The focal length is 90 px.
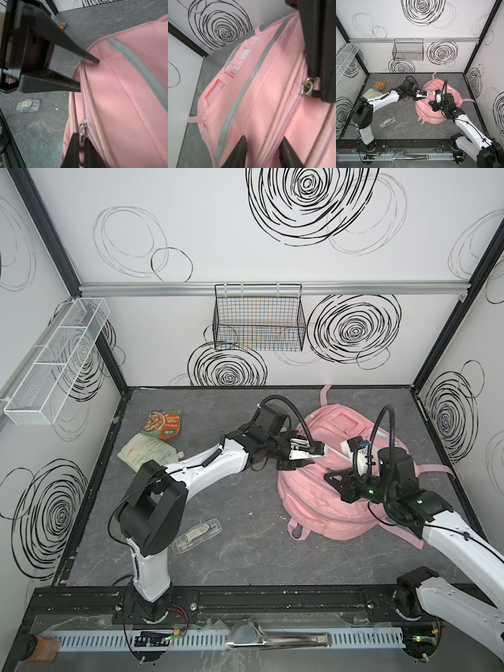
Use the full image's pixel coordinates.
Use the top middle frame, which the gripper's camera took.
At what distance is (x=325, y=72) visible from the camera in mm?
60

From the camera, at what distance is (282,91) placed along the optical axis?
0.09m

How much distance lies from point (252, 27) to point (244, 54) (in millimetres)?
321

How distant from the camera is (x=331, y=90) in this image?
0.211 ft

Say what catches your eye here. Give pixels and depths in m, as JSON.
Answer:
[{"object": "pink fabric", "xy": [268, 87], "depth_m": 0.104}]

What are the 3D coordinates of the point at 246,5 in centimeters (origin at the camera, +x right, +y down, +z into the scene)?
(-2.1, -33.9, 44.9)

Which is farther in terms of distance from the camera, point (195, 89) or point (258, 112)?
point (195, 89)

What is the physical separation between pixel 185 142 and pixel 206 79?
0.26 metres

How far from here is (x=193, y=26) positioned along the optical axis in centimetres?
53.4

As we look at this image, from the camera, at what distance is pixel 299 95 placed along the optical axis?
0.08m

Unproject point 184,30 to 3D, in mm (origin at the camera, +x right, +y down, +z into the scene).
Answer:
(-350, -263, 556)

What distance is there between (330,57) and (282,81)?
4.5 centimetres

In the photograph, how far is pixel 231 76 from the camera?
0.30 meters

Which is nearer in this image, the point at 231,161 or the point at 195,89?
the point at 231,161

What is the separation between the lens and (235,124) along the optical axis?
0.399ft

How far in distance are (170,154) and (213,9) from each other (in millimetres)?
594

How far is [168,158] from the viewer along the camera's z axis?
1.291 feet
